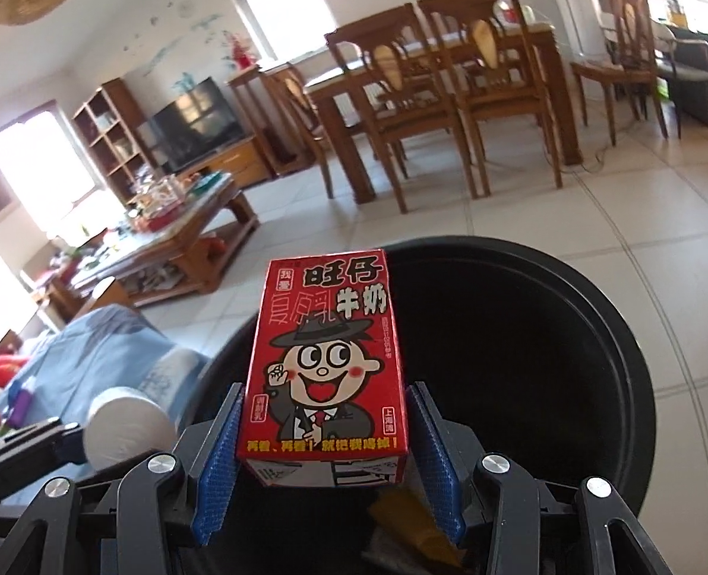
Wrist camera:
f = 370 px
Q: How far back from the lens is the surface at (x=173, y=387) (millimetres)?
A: The surface at (x=173, y=387) sits about 316 mm away.
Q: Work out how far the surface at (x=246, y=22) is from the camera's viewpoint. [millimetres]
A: Its depth is about 2879 mm.
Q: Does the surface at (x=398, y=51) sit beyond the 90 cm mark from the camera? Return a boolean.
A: true
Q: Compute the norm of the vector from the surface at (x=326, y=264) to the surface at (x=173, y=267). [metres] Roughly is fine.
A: Estimated: 2.35 m.
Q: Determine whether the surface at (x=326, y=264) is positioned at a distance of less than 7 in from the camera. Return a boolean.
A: true
